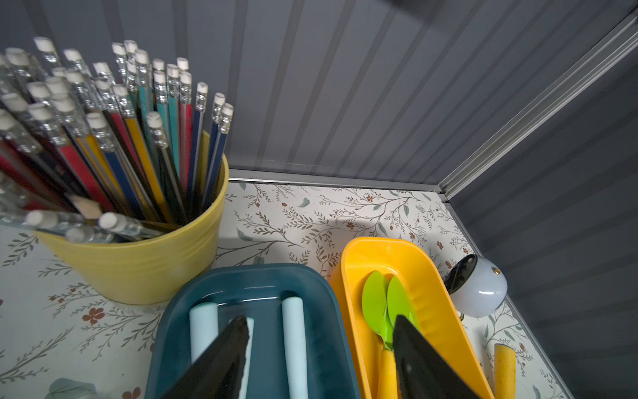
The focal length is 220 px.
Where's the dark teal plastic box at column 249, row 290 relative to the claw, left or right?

left

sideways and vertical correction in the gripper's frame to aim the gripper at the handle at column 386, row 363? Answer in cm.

right: 8.0; down: 19.4

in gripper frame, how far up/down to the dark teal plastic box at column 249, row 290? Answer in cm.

down: 12.2

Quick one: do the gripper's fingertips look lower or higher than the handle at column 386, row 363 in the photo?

higher

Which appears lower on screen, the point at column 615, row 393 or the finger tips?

the point at column 615, row 393

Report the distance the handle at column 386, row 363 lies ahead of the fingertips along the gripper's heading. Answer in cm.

9.2

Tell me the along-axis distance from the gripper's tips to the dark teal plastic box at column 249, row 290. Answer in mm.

129

